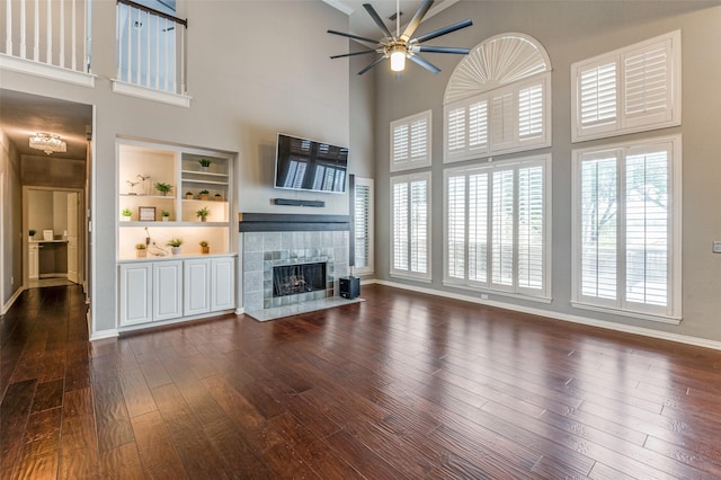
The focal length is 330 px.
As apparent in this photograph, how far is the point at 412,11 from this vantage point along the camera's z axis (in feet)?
21.5

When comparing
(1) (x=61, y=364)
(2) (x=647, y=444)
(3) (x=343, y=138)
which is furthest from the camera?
(3) (x=343, y=138)

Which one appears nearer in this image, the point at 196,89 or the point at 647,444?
the point at 647,444

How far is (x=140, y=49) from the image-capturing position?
4.52 metres

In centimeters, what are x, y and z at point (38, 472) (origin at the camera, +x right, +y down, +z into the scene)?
(-179, 130, 186)

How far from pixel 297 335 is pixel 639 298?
14.6 ft

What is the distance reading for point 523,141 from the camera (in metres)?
5.34

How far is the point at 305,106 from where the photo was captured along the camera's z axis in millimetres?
5980

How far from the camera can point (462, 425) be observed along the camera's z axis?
2.33 meters

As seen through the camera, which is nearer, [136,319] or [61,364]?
[61,364]

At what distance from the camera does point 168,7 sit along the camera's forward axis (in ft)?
19.8

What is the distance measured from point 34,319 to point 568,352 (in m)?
7.18

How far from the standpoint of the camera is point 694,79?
3914 millimetres

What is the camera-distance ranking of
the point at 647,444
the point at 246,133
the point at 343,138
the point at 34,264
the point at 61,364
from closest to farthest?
the point at 647,444
the point at 61,364
the point at 246,133
the point at 343,138
the point at 34,264

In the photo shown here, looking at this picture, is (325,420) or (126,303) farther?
(126,303)

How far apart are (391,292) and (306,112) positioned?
154 inches

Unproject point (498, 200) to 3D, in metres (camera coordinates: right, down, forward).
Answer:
(2.35, -0.68, 5.70)

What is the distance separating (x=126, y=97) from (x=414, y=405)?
4.86 metres

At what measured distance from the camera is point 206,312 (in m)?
5.05

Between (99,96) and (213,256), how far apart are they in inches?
95.3

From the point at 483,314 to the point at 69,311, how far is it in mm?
6647

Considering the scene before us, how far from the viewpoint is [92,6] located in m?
3.98

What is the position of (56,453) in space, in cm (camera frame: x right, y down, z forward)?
(-184, 129, 203)
